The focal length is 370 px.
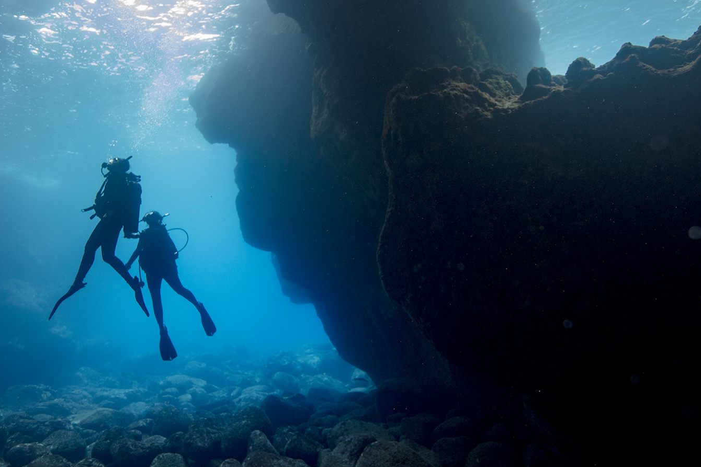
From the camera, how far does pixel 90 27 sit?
1434cm

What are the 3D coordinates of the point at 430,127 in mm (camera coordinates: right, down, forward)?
(1012, -1398, 4751)

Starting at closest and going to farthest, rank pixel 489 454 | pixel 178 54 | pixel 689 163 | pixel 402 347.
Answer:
pixel 689 163 → pixel 489 454 → pixel 402 347 → pixel 178 54

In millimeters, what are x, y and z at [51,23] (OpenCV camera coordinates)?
(-12458, -8812, 13875)

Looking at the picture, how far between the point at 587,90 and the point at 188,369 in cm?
3037

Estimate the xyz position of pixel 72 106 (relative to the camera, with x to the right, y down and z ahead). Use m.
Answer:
(-17.85, -8.27, 21.92)

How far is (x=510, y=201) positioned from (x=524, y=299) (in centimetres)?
108

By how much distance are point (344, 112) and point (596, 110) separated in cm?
443

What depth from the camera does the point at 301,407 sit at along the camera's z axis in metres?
11.7

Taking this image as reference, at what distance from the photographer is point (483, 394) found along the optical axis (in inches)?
268

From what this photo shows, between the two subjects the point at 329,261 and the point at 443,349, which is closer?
the point at 443,349

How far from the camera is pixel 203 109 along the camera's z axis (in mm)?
14135

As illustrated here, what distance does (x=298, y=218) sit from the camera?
42.3 feet

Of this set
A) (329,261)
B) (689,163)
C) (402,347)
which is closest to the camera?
(689,163)

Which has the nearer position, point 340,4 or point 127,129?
point 340,4

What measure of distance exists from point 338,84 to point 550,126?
14.4ft

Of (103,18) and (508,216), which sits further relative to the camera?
(103,18)

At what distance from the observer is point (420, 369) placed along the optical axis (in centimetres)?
945

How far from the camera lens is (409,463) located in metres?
5.63

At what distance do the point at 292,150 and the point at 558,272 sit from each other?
9.62 meters

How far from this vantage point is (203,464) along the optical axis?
24.1 feet

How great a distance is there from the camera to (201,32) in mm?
14663

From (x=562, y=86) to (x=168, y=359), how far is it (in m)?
7.70
